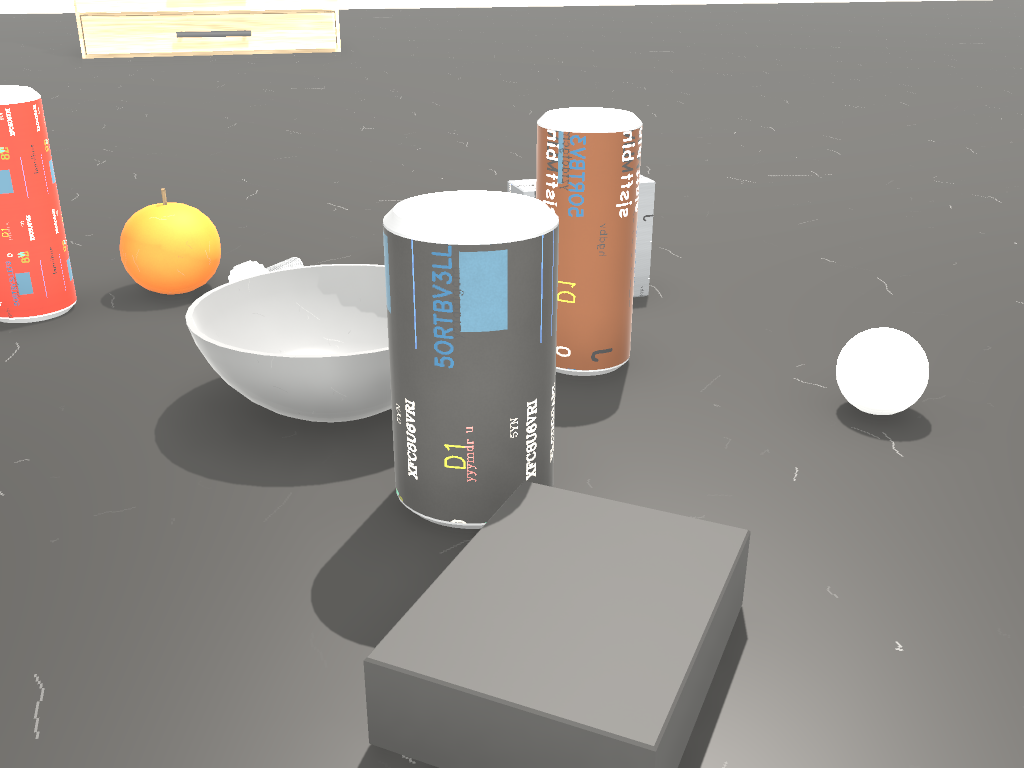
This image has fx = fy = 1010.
camera to the bowl at [301, 327] distance pls
[cm] Use a full sentence.
Judging by eye, the bowl at [301, 327] is 55.1 cm from the camera.
What's the z-distance of the spot at pixel [636, 192] from the camera in cm? Use a full sentence.
Looking through the camera, the spot at pixel [636, 192] is about 51.4 cm away.
The box at [561, 639] and the can at [592, 230]: which of them is farther from the lens? Use a full sentence.
Between the box at [561, 639] and the can at [592, 230], the more distant from the lens is the can.
